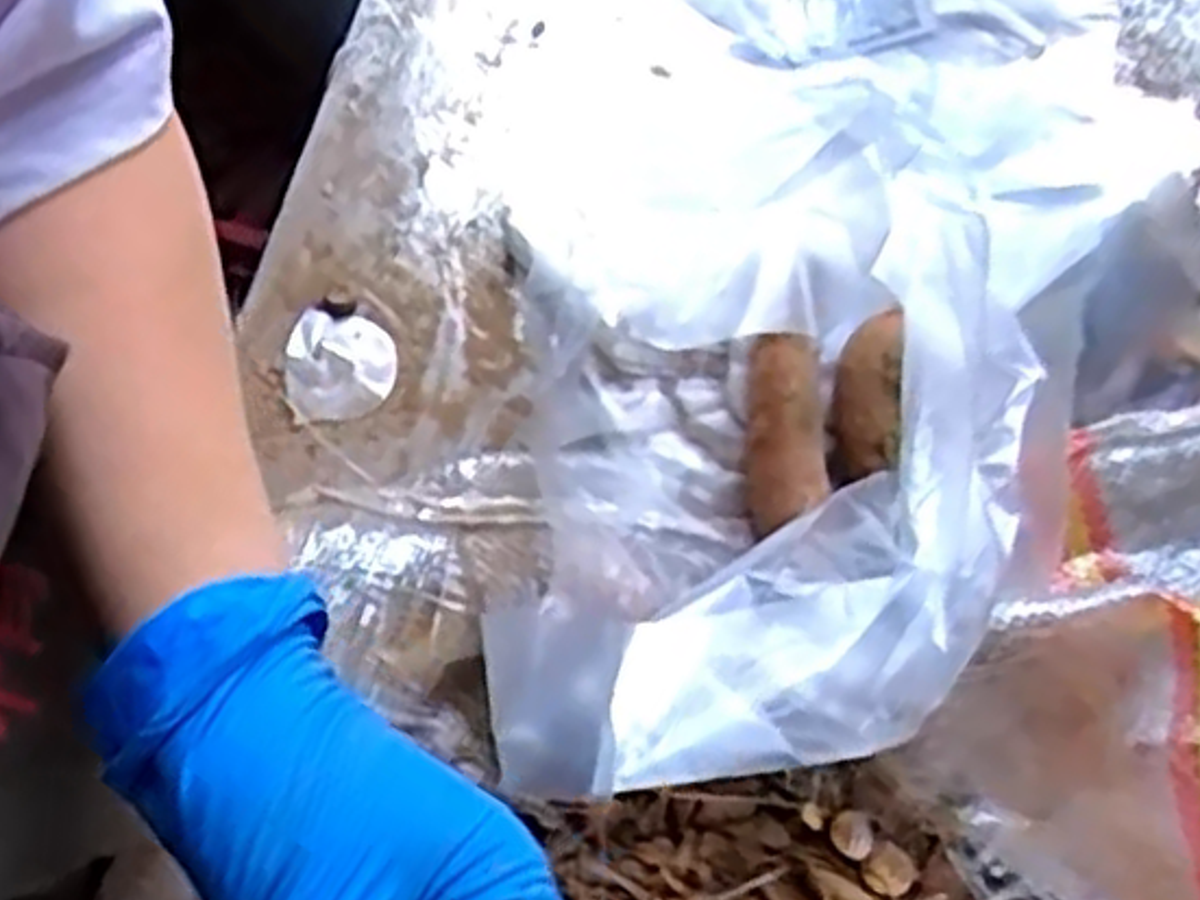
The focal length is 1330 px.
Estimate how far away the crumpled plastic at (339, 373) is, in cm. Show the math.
Endpoints: (320, 307), (320, 424)
True size ≈ 4.3 cm
Apparent size = 424 - 307 = 117 px
Depth = focal length · true size / apparent size = 1330 · 4.3 / 117 = 48.9 cm
